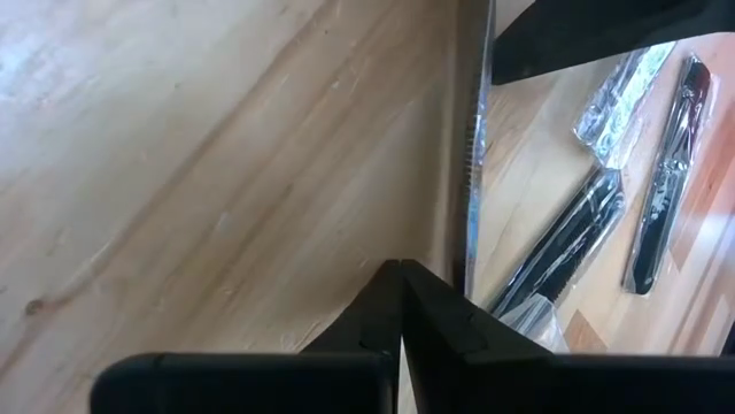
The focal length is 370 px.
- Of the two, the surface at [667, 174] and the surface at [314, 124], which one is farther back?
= surface at [667, 174]
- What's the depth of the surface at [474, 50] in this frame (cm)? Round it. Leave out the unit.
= 11
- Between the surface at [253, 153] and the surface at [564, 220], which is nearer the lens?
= surface at [253, 153]
